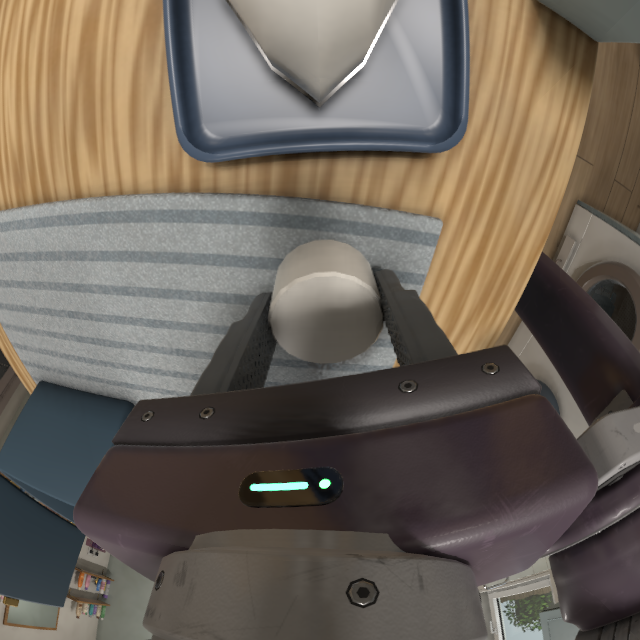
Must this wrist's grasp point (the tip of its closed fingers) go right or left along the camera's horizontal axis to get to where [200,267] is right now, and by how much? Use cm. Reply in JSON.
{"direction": "left", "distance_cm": 8.4}

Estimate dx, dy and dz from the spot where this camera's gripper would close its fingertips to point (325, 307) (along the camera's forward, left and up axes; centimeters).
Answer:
(-3.2, 0.1, -0.6)

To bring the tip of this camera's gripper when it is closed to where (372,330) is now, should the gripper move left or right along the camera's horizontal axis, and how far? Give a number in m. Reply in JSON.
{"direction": "right", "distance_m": 0.024}

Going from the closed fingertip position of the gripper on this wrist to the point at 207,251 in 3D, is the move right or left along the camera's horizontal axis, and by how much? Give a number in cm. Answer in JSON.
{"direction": "left", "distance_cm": 7.6}

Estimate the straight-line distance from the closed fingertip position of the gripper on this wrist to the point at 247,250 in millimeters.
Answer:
59

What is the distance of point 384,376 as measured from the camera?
72 mm

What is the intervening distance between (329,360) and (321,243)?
67mm

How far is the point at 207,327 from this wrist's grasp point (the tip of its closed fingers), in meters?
0.10

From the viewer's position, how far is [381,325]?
0.530 feet

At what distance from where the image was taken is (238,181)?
0.17 m

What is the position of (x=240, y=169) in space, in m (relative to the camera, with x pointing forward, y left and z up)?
(0.162, 0.047, 0.088)

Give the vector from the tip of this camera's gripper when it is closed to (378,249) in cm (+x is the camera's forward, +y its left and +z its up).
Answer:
(0.3, -3.3, 3.2)

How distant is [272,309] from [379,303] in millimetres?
54

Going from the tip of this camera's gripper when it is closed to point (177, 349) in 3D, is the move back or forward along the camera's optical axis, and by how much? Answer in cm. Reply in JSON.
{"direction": "forward", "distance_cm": 5.5}

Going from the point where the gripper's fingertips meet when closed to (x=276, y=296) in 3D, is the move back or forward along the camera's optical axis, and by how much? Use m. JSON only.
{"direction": "back", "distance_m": 0.035}

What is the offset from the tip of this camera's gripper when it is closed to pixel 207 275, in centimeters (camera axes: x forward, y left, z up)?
(1.2, 8.0, 1.8)

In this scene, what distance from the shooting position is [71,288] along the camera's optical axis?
0.648 feet

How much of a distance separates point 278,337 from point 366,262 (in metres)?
0.07

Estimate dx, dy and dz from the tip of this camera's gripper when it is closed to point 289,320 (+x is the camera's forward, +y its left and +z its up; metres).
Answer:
(-0.027, 0.020, -0.013)

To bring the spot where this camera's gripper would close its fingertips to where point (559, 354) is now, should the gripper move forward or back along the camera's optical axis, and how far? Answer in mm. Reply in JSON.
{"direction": "forward", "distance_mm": 104}
